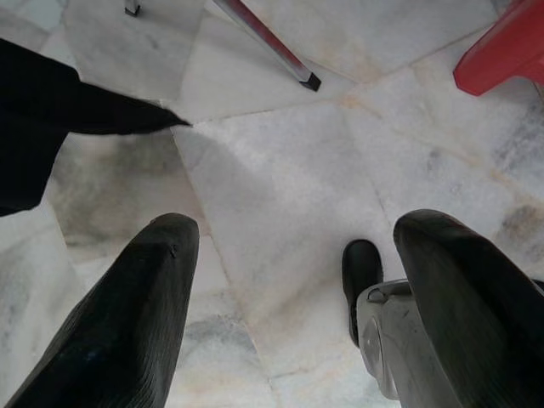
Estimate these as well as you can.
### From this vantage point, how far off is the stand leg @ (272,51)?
About 53.5 cm.

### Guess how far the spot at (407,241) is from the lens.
About 9.4 cm.

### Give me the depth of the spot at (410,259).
About 9.5 cm.

